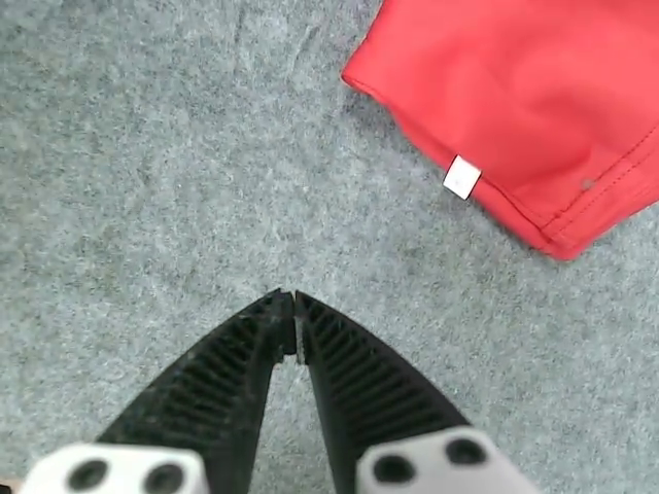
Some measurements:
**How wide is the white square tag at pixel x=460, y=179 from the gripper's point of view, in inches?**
Probably around 0.6 in.

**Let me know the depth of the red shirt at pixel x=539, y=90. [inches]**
Somewhere near 8.0 in.

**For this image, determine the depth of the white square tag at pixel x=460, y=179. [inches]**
About 8.5 in from the camera.

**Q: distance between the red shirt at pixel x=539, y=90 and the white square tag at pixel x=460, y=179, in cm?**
I get 4.9 cm.

